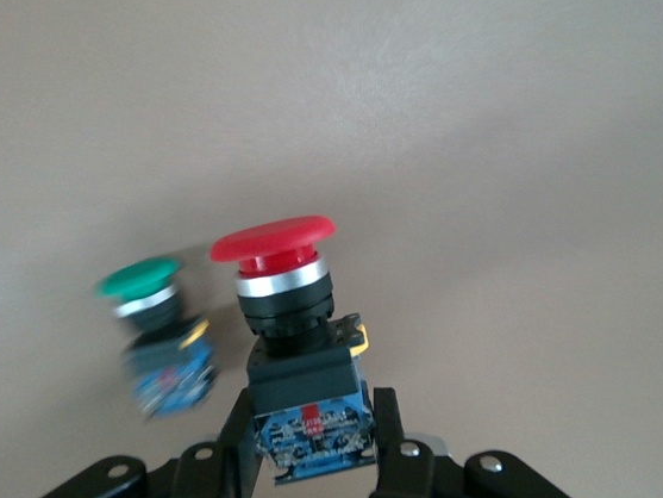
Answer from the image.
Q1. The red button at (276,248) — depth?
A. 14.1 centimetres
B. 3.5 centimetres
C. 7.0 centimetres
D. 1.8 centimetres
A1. A

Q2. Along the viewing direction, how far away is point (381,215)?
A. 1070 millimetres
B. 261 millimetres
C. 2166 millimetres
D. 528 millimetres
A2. B

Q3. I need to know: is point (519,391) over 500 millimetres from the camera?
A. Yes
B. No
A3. B

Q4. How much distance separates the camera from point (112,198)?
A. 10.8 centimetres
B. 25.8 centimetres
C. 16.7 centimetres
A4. B

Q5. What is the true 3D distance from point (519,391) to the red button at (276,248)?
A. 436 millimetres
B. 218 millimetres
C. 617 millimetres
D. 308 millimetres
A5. B

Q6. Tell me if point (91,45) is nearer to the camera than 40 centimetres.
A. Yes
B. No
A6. A

